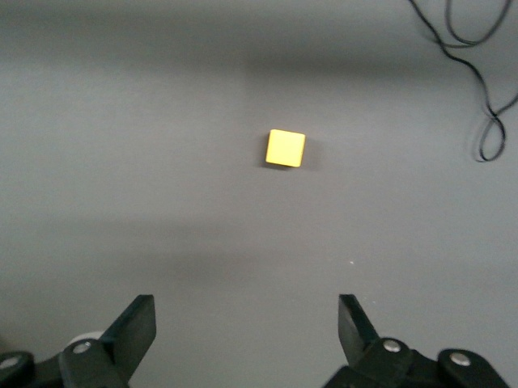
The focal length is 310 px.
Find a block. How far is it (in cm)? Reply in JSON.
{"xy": [286, 148], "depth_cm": 47.3}
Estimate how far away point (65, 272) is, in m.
0.571
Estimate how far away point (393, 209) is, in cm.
53.1
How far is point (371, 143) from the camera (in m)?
0.516
